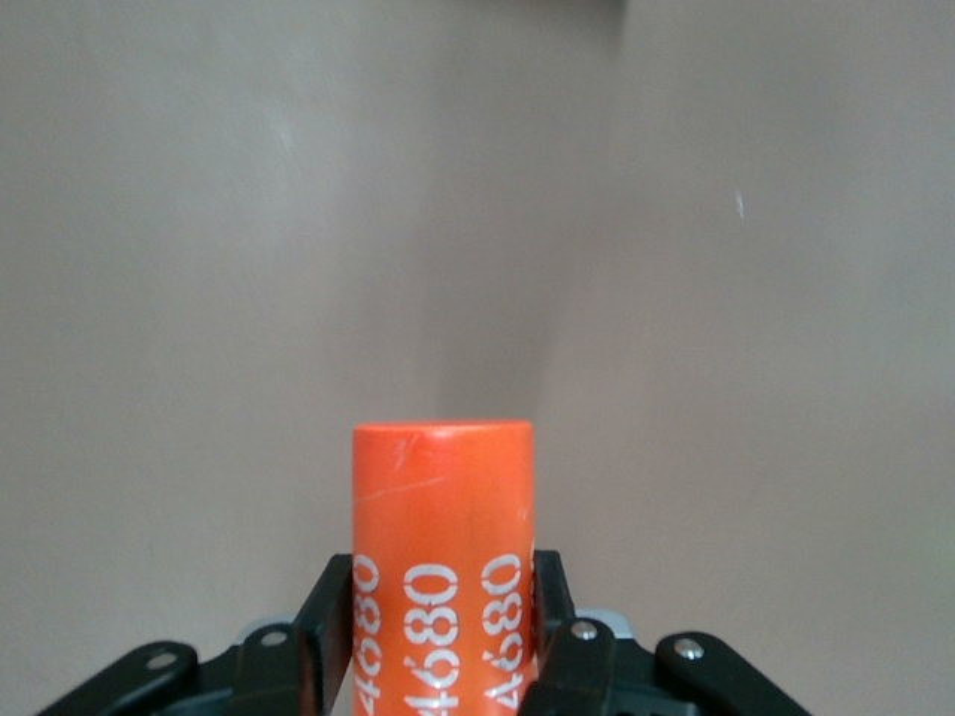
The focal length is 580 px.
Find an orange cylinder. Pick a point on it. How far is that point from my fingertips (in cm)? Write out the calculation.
Where the fingertips would meet: at (445, 583), depth ≈ 16.4 cm
Orange cylinder: at (442, 551), depth ≈ 12.5 cm
Ahead = object depth - fingertip depth = 12.5 - 16.4 = -3.9 cm
Right of the fingertips ≈ 0.2 cm
Down from the fingertips ≈ -2.2 cm
Straight-line distance = sqrt(ahead^2 + right^2 + down^2) = sqrt((-3.9)^2 + 0.2^2 + (-2.2)^2) = 4.5 cm
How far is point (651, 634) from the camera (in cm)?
28.8
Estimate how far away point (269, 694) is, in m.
0.09
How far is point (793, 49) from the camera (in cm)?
31.1
